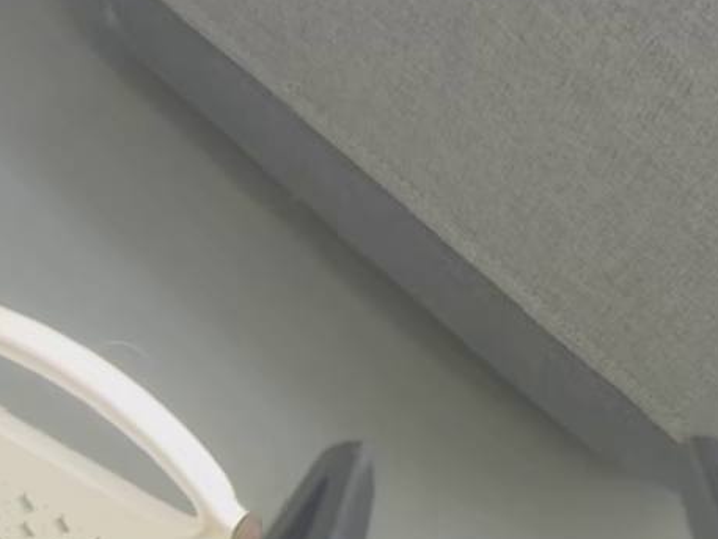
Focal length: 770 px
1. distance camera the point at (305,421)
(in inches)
About 16.5 inches from the camera.
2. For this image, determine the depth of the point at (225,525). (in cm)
19.6 centimeters or so.
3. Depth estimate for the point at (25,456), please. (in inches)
Maybe 8.8 inches.
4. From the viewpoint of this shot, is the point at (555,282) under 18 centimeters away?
nope
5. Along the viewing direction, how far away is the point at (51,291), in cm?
Roughly 43.8 centimeters.
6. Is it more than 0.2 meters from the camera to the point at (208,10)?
yep
